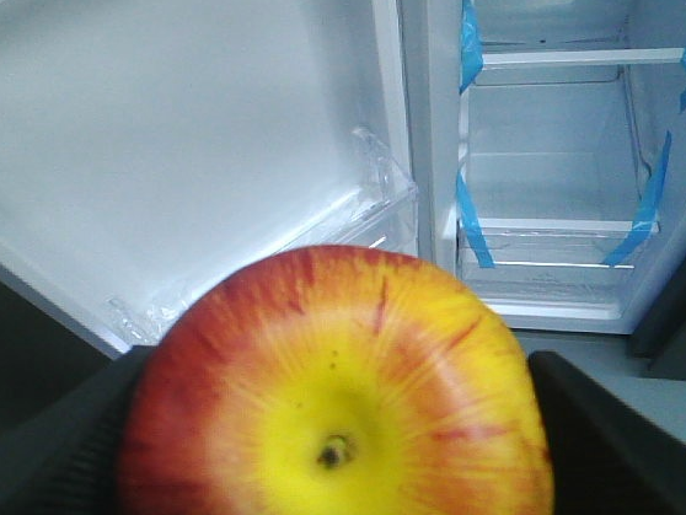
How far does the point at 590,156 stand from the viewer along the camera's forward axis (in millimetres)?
1218

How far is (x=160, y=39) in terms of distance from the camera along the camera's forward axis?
0.38 meters

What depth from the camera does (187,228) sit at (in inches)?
19.87

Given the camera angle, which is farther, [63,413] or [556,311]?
[556,311]

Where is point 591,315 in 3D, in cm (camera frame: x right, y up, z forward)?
(45.6, -10.6, 111.7)

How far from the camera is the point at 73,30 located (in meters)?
0.34

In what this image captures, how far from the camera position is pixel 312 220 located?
0.59 meters

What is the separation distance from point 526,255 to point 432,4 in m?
0.56

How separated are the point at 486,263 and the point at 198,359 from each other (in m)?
0.97

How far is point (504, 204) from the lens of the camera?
4.061ft

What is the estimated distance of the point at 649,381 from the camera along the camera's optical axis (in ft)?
3.70

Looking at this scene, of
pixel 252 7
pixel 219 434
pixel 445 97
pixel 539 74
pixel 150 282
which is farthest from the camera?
pixel 539 74

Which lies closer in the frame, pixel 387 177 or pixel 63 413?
pixel 63 413

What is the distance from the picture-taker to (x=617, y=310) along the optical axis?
3.618 feet

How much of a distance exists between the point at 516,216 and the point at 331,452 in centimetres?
118.1

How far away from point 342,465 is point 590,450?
1.37 inches

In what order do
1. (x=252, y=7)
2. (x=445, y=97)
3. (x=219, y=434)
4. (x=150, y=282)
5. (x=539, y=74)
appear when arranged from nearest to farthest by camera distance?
(x=219, y=434), (x=252, y=7), (x=150, y=282), (x=445, y=97), (x=539, y=74)

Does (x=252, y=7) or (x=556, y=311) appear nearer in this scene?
(x=252, y=7)

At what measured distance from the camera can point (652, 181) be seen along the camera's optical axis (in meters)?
0.90

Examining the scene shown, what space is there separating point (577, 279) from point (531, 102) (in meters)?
0.34

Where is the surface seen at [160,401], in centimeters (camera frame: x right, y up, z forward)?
(-2.7, -2.1, 9.0)

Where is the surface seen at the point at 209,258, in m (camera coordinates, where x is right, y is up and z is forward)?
(-0.120, -0.001, 0.544)
